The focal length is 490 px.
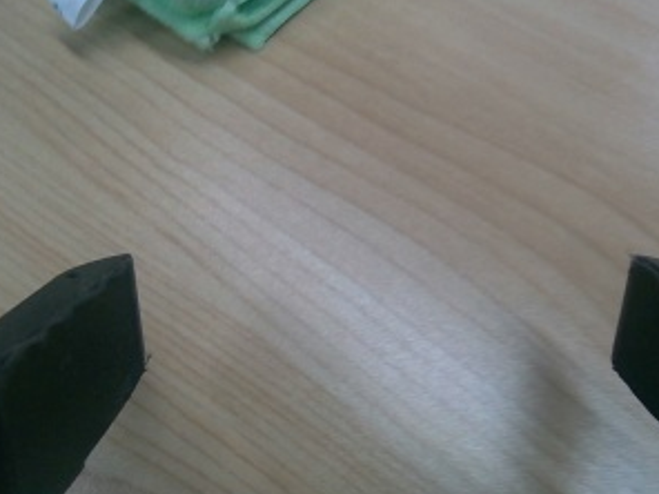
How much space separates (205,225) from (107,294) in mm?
58

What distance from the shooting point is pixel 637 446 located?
0.10 metres

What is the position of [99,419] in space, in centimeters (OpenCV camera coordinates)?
(-3.5, 2.6, 7.4)

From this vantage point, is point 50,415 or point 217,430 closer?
point 50,415

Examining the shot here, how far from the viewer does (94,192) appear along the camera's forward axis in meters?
0.14

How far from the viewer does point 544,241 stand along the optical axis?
12.6cm

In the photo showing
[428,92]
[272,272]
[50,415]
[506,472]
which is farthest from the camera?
[428,92]

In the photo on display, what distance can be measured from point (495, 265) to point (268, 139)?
0.242 ft

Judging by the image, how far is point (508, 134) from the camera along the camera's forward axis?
142mm

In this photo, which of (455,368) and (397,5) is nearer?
(455,368)

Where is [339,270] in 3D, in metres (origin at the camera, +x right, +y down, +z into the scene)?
(0.003, 0.006, 0.125)

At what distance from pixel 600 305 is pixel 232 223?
0.315ft

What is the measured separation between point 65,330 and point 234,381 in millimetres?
54

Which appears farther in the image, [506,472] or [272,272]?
[272,272]

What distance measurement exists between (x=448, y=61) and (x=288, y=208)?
0.07 metres

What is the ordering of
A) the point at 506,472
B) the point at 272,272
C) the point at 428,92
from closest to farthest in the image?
the point at 506,472
the point at 272,272
the point at 428,92

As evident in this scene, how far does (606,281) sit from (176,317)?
0.11m

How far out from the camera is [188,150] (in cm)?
14.3

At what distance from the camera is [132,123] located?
149mm

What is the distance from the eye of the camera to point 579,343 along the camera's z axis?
0.12 meters

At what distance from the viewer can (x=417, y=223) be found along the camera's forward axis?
0.13 meters

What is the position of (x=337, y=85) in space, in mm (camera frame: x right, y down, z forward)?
(2, -51, 152)

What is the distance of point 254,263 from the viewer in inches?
4.98
